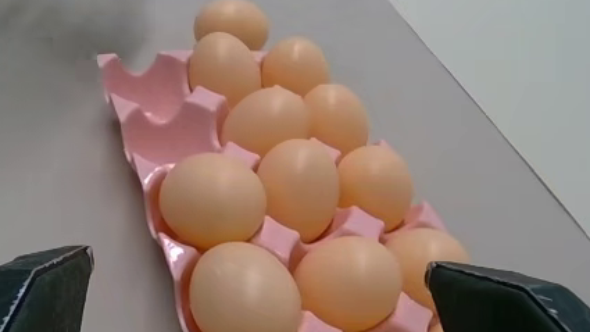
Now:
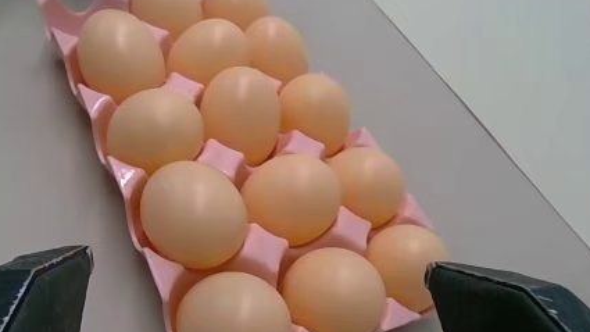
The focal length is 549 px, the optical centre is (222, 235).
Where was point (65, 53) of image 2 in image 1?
[122, 120]
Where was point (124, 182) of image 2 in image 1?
[174, 262]
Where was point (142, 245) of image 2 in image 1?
[190, 330]
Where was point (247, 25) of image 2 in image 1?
[307, 91]
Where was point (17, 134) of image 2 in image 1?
[70, 198]
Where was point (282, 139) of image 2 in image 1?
[340, 214]
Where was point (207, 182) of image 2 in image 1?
[259, 266]
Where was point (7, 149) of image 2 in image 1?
[59, 214]
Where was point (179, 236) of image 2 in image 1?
[229, 325]
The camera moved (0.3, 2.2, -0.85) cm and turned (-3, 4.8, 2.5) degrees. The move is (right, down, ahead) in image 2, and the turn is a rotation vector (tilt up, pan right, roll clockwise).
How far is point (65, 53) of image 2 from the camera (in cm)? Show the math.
Match in image 1: (122, 120)
Lens distortion: small
Corrected for the turn = (122, 120) rotated by (3, -4.8, -2.5) degrees = (66, 93)
Parallax in y = 93 - 53 = 40 px
Pixels from centre = 93 - 235 = -142 px
Depth = (focal length * move down - pixels from centre * move ahead) / parallax = (549 * 2.2 - (-142) * (-0.85)) / 40 = (1207.8 - 120.7) / 40 = 1087.1 / 40 = 27.2 cm
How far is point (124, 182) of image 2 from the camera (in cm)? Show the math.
Match in image 1: (174, 262)
Lens distortion: small
Corrected for the turn = (174, 262) rotated by (3, -4.8, -2.5) degrees = (128, 236)
Parallax in y = 236 - 182 = 54 px
Pixels from centre = 236 - 235 = 1 px
Depth = (focal length * move down - pixels from centre * move ahead) / parallax = (549 * 2.2 - 1 * (-0.85)) / 54 = (1207.8 - (-0.85)) / 54 = 1208.65 / 54 = 22.4 cm
